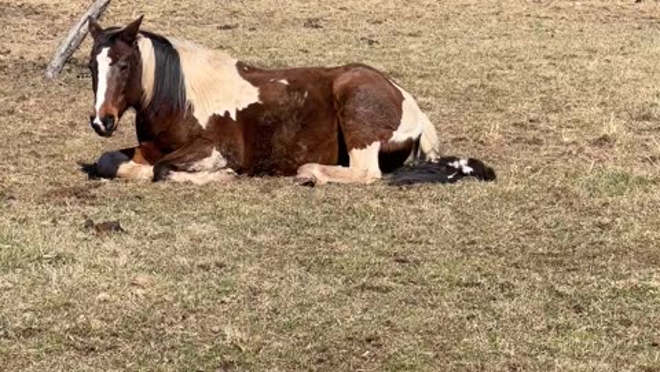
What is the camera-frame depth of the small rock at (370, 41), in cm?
1773.4
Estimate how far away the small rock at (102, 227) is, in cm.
699.0
